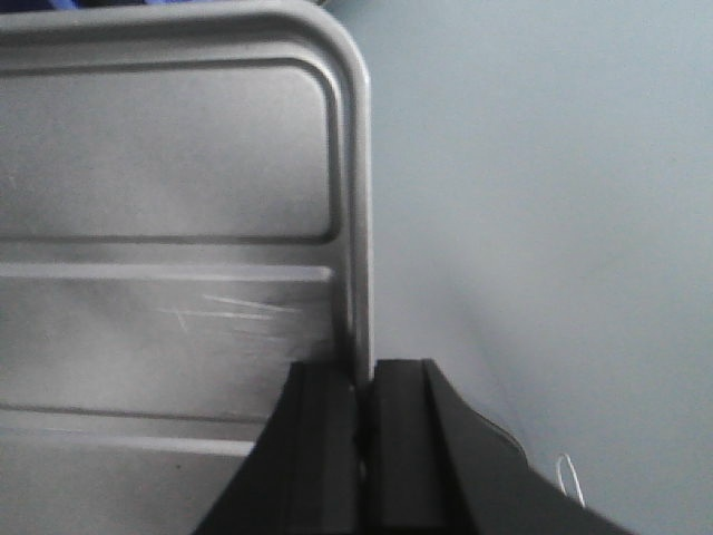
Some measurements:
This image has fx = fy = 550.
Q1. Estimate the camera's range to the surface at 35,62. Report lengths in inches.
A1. 4.2 in

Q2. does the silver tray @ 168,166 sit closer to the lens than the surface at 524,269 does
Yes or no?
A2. yes

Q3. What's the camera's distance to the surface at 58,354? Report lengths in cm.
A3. 12.9 cm

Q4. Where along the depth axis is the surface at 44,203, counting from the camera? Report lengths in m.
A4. 0.118 m

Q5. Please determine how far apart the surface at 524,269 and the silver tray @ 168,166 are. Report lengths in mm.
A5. 881 mm

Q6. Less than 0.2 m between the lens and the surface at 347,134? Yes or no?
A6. yes

